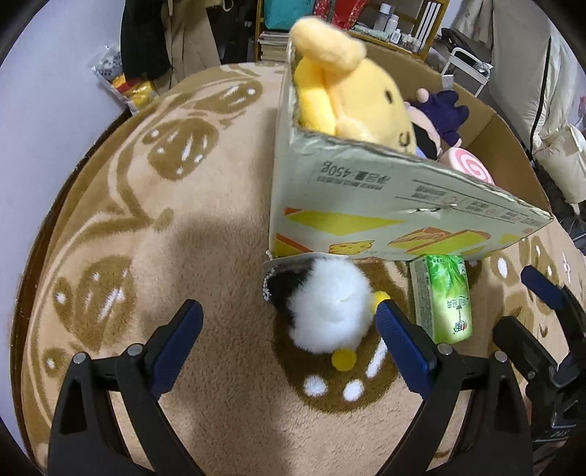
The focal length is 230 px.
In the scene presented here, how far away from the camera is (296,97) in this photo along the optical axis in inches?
2.58

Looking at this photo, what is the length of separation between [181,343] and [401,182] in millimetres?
109

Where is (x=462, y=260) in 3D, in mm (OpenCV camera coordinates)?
(150, 19, 155)

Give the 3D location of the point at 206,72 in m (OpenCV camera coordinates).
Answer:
(-0.162, -0.323, 0.329)

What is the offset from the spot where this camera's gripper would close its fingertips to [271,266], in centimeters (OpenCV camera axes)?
(-1.1, -1.8, 1.0)

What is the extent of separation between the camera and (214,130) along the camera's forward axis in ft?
0.737

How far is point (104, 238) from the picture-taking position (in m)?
0.159

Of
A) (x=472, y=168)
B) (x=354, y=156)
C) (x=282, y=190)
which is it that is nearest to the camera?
(x=354, y=156)

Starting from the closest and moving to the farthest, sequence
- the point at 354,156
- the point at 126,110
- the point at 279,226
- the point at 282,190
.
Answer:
1. the point at 354,156
2. the point at 282,190
3. the point at 279,226
4. the point at 126,110

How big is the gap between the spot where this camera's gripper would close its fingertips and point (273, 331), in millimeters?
32

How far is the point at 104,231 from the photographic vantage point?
16.2cm

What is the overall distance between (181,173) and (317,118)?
0.174 meters

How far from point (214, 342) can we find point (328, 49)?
16.5 cm

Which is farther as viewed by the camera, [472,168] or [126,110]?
[126,110]

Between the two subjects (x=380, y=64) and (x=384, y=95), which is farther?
(x=380, y=64)

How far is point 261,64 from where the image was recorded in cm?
34.5

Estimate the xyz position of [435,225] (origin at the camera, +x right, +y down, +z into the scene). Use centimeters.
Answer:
(8.1, -0.7, 10.7)

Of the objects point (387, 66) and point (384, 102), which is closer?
point (384, 102)

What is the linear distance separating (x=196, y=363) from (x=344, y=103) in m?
0.166

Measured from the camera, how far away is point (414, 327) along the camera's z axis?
81mm

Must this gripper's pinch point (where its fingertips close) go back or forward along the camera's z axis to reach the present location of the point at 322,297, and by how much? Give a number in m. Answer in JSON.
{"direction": "back", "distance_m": 0.019}

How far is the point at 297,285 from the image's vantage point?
0.395 ft

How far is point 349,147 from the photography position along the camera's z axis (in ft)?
0.198

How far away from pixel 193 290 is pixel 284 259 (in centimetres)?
7.1

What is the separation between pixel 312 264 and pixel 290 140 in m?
0.076

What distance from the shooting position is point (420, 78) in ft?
0.466

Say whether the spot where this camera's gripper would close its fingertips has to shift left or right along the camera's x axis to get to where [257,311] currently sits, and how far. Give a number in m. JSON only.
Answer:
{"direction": "left", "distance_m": 0.022}
